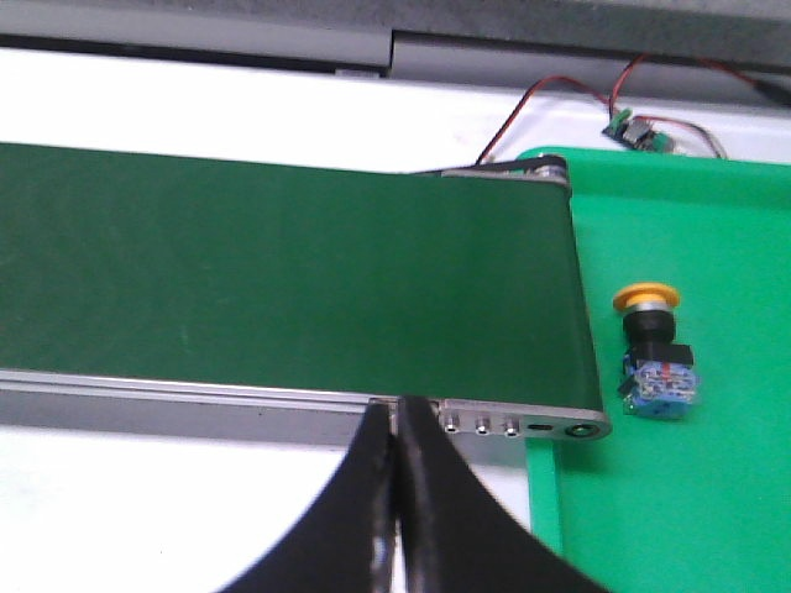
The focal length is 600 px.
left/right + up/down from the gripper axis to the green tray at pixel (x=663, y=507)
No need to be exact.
14 cm to the right and 15 cm down
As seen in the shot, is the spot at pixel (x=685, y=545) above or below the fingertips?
below
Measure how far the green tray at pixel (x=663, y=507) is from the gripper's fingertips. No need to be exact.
approx 26 cm
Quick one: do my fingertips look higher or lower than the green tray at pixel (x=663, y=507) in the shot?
higher
